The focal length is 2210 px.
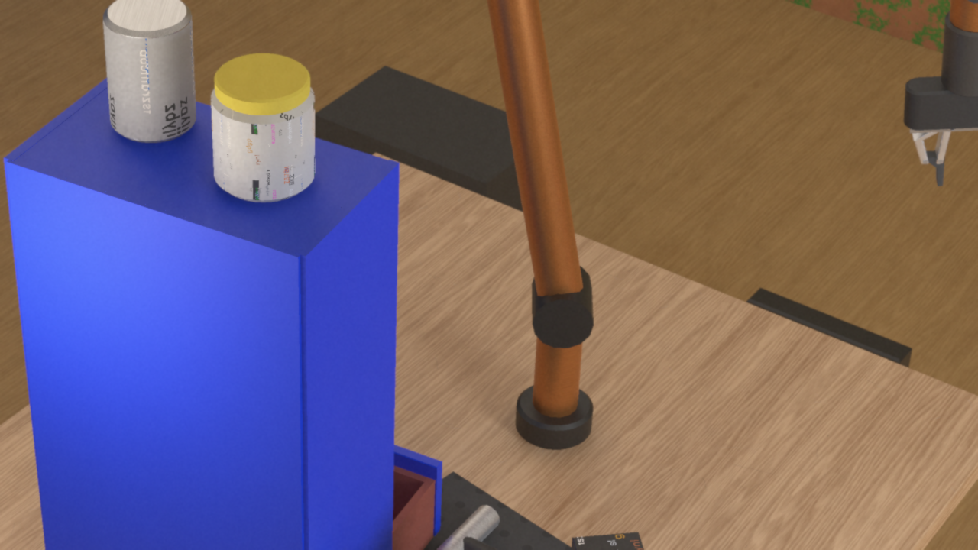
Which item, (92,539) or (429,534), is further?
(429,534)

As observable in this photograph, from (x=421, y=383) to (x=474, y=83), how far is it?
96.85 inches

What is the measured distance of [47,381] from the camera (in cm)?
199.4

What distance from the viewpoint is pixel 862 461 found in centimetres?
244.4

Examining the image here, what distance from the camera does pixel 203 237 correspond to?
1.808m

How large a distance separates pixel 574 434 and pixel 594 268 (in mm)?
349

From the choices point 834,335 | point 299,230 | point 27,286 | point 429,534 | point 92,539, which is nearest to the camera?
point 299,230

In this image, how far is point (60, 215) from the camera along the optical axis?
6.138ft

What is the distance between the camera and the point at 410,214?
9.197 feet

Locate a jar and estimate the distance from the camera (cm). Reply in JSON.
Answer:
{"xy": [263, 127], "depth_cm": 178.4}

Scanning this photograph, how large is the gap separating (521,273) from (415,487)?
51.2 cm

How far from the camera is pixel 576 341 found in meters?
2.354

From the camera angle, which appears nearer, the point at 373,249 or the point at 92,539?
the point at 373,249

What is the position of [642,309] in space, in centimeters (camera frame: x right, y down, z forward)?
(18.4, 4.2, 265.7)

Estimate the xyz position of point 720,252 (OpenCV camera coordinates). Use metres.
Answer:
(0.463, -0.045, 4.424)

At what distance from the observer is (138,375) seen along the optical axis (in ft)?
6.342

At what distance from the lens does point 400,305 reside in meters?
2.644

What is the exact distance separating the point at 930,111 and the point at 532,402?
1.818 feet
